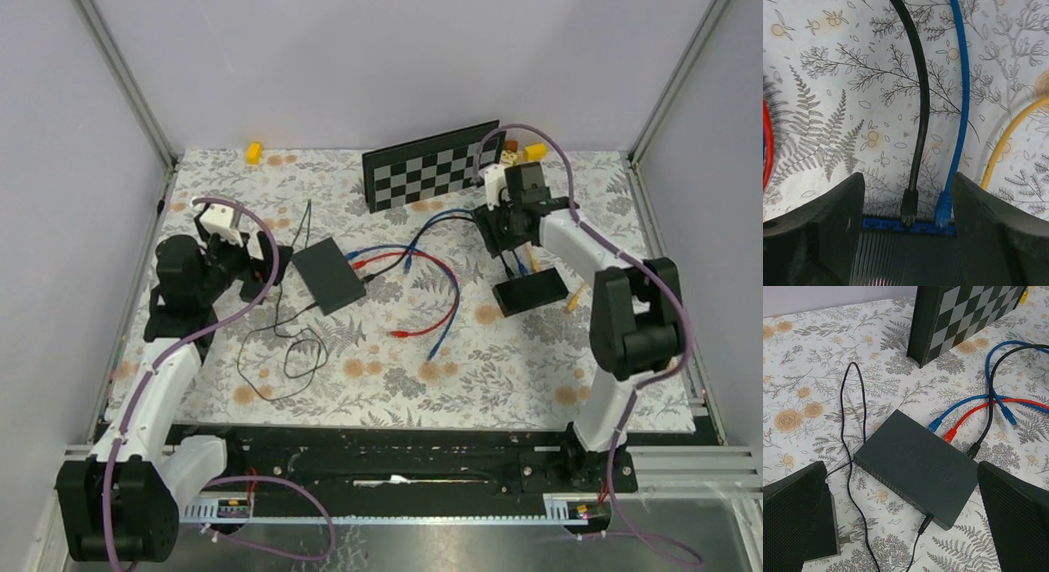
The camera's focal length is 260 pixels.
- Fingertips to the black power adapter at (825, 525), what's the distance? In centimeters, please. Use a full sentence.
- From the end effector fingertips to the black power adapter at (825, 525) it is 19.3 cm.
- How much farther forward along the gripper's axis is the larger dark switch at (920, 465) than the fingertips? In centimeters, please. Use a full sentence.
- The along-axis distance from the fingertips to the larger dark switch at (920, 465) works out to 11.0 cm.
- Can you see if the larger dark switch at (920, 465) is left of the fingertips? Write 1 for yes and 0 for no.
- 0
